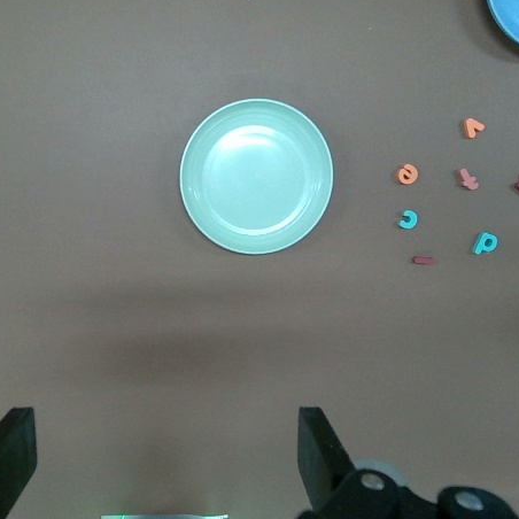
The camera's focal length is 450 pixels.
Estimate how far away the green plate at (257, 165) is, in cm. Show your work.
Real size ~ 19.6 cm
Edges: (256, 99), (256, 253)
Apparent size = 253 - 99 = 154 px
Depth = focal length * real size / apparent size = 450 * 19.6 / 154 = 57.3 cm
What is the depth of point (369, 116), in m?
0.584
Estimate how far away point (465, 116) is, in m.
0.585
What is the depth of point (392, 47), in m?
0.571
